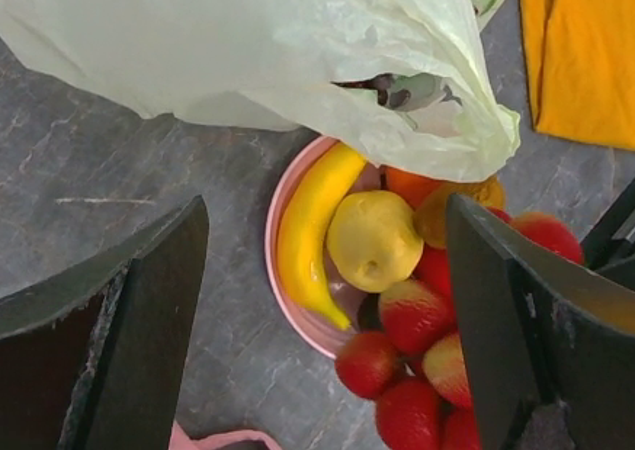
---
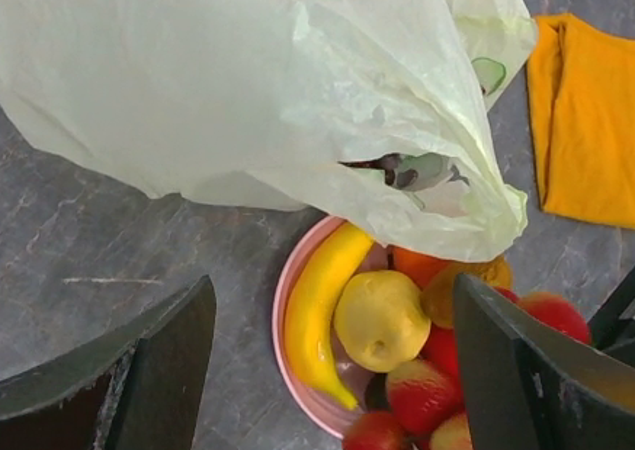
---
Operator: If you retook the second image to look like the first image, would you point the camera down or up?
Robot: down
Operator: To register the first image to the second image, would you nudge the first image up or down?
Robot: down
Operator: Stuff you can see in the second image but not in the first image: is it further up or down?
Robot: up
